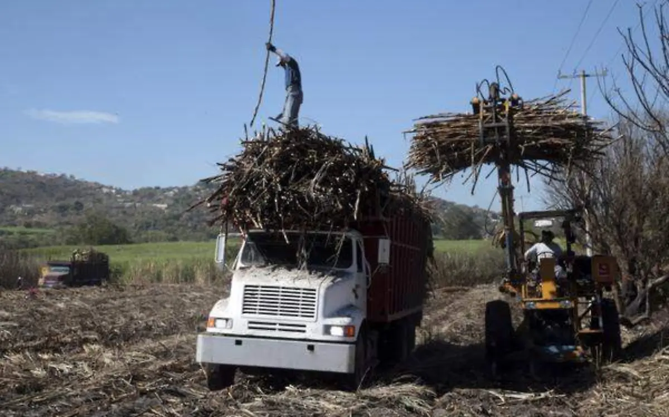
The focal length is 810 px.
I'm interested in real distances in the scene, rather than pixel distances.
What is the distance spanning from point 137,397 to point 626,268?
461 inches

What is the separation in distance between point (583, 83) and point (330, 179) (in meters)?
30.5

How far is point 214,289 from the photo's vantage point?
3575 centimetres

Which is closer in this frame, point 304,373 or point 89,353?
point 304,373

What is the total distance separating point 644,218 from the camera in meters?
17.1

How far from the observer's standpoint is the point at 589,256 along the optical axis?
44.3ft

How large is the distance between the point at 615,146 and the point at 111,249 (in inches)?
2178

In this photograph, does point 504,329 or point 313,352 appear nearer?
point 313,352

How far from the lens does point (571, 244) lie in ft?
44.8

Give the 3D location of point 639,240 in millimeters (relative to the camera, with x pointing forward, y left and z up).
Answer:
(17391, -6557, -690)

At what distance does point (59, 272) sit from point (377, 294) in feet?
91.5

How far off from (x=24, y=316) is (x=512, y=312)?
44.0 ft

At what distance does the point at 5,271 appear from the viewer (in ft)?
125

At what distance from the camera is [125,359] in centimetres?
1366

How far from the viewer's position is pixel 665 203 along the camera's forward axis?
54.7 ft

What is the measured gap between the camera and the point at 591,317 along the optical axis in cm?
1334

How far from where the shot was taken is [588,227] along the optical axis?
1833 centimetres

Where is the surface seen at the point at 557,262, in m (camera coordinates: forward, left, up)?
(13.35, -3.69, -0.89)

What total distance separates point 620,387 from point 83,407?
275 inches

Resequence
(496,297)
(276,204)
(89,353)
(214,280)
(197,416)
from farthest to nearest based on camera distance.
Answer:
(214,280) > (496,297) > (89,353) > (276,204) > (197,416)

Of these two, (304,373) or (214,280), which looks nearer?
(304,373)

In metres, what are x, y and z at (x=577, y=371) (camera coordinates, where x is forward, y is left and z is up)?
(12.89, -3.88, -2.59)

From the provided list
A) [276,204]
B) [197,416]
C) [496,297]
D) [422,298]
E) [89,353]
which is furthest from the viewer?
[496,297]
